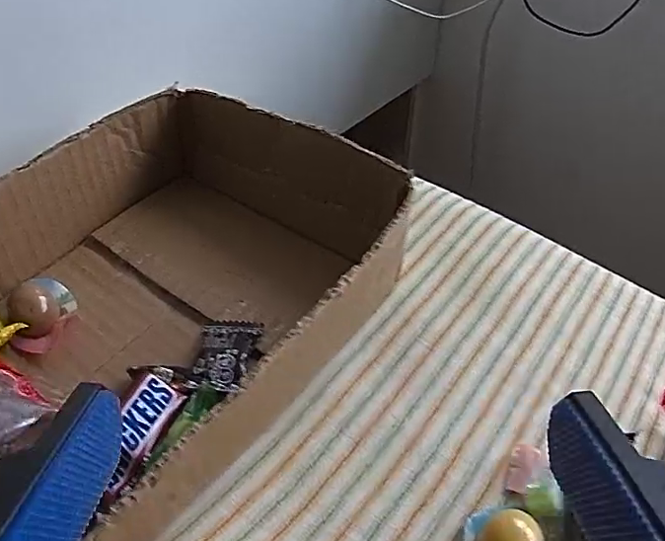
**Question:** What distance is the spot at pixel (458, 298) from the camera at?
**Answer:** Looks like 30.5 cm.

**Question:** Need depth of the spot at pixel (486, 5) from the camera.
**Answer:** The camera is 64.8 cm from the spot at pixel (486, 5).

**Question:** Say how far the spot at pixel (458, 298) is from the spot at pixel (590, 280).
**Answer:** roughly 8.1 cm

